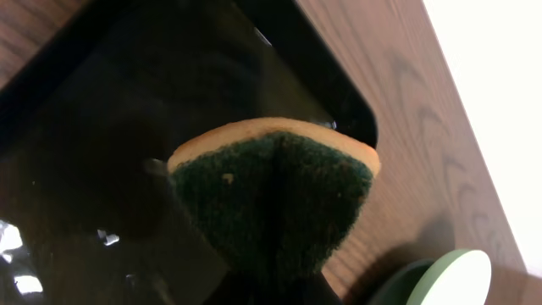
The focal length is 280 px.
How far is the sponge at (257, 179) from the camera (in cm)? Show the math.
Real size ≈ 4.7 cm
Opposite edges: (195, 138), (345, 236)
Size in the image = √((345 - 195)² + (236 - 138)²) = 179 px
Distance from the camera = focal length × real size / size in the image = 280 × 4.7 / 179 = 7.4 cm
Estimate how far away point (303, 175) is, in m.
0.067
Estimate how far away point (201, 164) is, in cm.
6.8
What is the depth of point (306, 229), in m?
0.068
